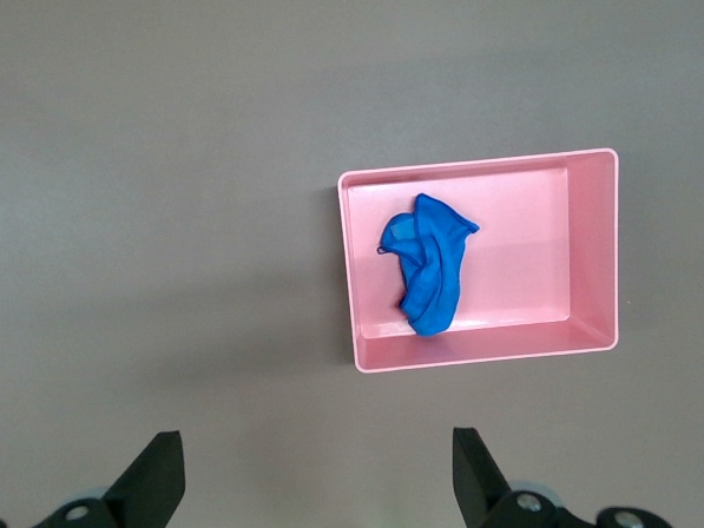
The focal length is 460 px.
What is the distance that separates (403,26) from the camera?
0.585m

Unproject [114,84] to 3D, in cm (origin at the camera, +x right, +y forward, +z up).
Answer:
(-31.0, 59.3, 23.5)

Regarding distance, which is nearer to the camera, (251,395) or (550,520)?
(550,520)

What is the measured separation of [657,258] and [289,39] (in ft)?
1.897

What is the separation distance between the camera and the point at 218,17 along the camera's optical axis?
1.909ft

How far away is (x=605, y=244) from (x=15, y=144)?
770 millimetres

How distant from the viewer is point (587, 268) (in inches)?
23.30

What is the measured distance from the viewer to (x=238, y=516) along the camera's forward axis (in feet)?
2.259

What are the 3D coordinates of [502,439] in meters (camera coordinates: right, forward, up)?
(0.224, 0.671, -0.260)

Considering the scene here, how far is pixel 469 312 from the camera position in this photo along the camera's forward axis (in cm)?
64.4

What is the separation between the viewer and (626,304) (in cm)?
64.0

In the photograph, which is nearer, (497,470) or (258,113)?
(497,470)

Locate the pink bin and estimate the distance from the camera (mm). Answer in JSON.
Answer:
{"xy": [475, 164], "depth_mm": 527}

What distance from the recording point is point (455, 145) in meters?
0.607

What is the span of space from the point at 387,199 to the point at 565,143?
9.73 inches

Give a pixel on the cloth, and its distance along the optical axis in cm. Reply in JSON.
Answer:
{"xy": [431, 264], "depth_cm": 60.2}

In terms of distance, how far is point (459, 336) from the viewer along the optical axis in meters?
0.628

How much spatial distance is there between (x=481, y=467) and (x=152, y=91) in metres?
0.625
